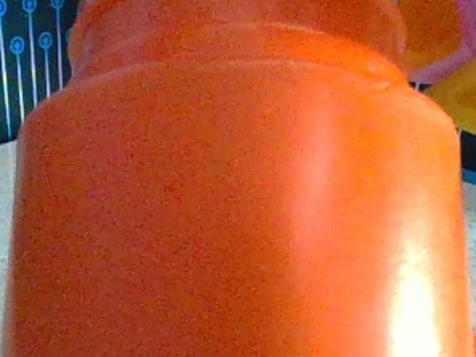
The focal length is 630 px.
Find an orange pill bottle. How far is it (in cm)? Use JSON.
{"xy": [237, 296], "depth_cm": 5.3}
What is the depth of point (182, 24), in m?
0.061
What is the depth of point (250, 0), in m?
0.061
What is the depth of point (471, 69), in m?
0.105
